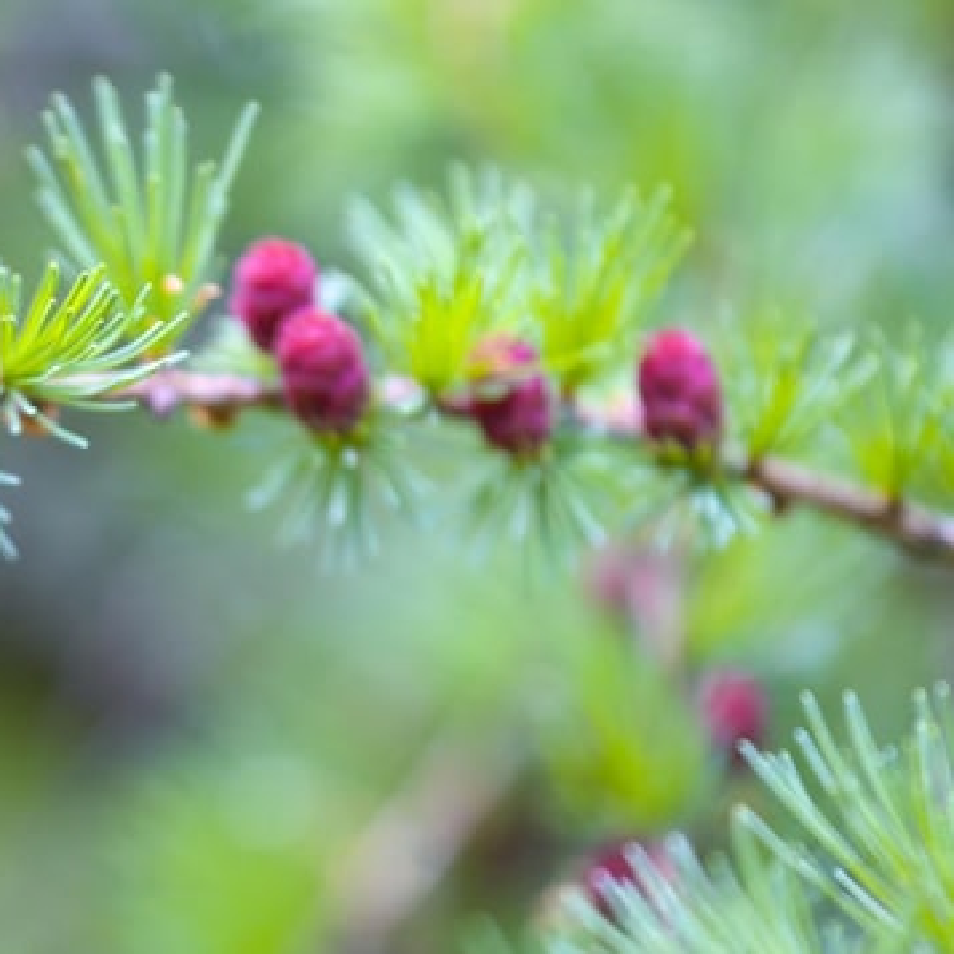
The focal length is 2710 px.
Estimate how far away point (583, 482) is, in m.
0.27
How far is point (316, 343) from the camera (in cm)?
25.5
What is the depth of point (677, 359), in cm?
26.0
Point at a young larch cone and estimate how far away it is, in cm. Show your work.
Location: (322, 370)
Opposite edges: (303, 311), (343, 431)
Apparent span = √((343 − 303)² + (431 − 311)²) = 126 px
Physical span ≈ 1.2 cm
Depth = focal length × physical span ÷ apparent span = 2710 × 1.2 ÷ 126 = 25.8 cm
